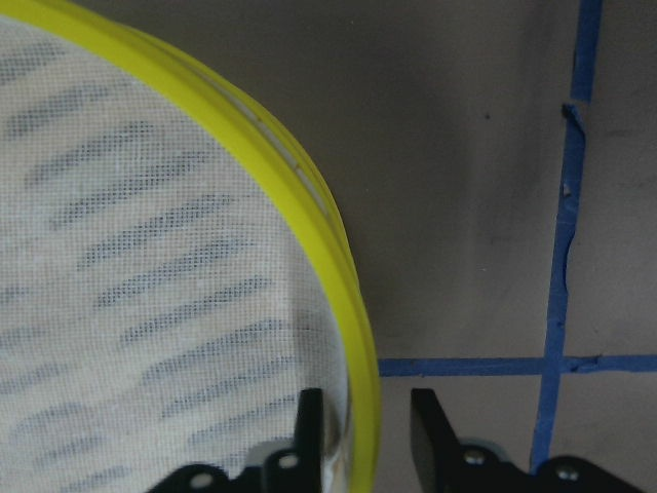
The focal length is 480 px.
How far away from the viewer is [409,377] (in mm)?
247

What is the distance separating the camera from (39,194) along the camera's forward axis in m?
0.13

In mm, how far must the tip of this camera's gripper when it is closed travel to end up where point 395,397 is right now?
95

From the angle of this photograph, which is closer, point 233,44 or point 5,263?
point 5,263

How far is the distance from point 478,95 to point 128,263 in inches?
6.48

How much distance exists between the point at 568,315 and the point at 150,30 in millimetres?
239

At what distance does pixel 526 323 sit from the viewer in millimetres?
241

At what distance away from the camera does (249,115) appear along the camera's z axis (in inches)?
4.79

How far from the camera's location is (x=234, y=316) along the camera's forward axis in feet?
0.46

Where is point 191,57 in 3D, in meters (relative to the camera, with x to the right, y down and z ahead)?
(-0.061, -0.083, 0.210)

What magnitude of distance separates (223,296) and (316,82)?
0.12 meters

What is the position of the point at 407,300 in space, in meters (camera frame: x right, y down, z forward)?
(0.038, 0.027, 0.237)

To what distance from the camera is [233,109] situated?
0.11 m

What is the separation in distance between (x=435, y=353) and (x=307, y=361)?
0.390 ft

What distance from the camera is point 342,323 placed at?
120mm

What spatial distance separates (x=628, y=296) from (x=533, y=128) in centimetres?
9.9

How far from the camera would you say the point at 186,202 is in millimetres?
135

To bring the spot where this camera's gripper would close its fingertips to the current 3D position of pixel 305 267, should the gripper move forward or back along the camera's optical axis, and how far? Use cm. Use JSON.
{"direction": "back", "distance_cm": 2.4}

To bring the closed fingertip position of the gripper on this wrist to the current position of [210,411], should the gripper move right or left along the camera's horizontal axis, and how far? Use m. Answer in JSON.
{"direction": "left", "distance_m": 0.049}

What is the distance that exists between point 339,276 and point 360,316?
13mm

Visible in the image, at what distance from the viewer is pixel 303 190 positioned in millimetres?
117

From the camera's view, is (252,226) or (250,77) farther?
(250,77)

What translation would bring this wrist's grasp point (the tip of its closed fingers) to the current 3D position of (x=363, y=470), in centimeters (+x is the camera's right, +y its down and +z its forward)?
(-0.3, 0.4, -2.9)

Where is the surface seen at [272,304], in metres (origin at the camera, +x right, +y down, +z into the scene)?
(-0.017, 0.017, 0.140)

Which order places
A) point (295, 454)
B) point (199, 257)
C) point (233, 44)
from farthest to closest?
point (233, 44) → point (199, 257) → point (295, 454)

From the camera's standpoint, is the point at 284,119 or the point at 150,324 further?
the point at 284,119

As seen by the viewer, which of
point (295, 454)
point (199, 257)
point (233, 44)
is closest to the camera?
point (295, 454)
